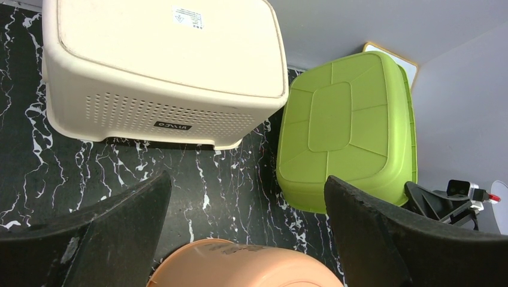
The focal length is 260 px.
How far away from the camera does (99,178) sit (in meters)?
0.422

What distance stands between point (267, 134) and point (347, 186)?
1.706 feet

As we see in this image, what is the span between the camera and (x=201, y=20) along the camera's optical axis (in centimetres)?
38.2

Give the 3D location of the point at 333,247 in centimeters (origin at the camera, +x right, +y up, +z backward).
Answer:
(20.7, -25.2, -63.4)

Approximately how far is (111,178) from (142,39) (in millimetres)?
237

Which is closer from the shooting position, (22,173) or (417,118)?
(22,173)

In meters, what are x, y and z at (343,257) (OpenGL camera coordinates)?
(0.042, -0.050, -0.116)

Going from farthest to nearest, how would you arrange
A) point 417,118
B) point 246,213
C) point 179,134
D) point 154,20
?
point 417,118 → point 246,213 → point 179,134 → point 154,20

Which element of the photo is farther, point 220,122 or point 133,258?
point 220,122

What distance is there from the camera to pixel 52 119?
405mm

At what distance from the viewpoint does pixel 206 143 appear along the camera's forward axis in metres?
0.499

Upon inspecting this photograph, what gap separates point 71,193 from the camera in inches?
15.59

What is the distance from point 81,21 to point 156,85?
10.6 cm

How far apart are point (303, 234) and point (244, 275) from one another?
14.83 inches

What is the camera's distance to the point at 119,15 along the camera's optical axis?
0.318 metres

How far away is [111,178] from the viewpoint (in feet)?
1.413

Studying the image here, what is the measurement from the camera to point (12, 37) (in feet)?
1.376
